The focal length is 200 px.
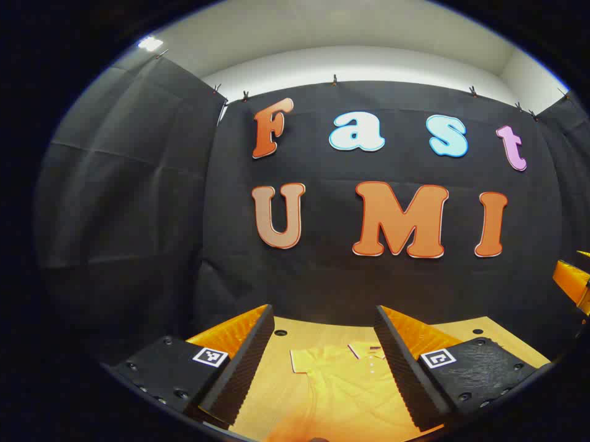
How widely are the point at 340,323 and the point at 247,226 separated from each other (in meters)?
0.670

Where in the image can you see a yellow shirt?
(338, 381)

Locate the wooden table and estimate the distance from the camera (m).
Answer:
(326,334), 0.674 m

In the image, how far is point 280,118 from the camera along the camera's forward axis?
87.3 centimetres

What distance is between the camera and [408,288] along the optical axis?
25.49 inches

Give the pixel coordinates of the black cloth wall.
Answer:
(136, 202)

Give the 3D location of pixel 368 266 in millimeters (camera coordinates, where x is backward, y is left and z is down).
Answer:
(-735, -293, 212)

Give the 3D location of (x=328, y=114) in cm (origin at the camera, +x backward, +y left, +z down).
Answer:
(-81.1, -14.0, -58.7)

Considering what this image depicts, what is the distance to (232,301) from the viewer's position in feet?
2.882

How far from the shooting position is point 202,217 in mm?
933

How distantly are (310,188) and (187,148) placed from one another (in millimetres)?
658

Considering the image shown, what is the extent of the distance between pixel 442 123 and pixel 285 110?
2.539 feet

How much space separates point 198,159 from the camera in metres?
0.889

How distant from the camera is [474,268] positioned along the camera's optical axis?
0.497m

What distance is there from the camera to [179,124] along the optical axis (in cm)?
72.7

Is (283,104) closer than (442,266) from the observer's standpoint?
No

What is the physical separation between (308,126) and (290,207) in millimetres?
451

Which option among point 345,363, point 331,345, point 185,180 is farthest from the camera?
point 185,180

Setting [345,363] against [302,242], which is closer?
[345,363]

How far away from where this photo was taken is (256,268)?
0.876 metres
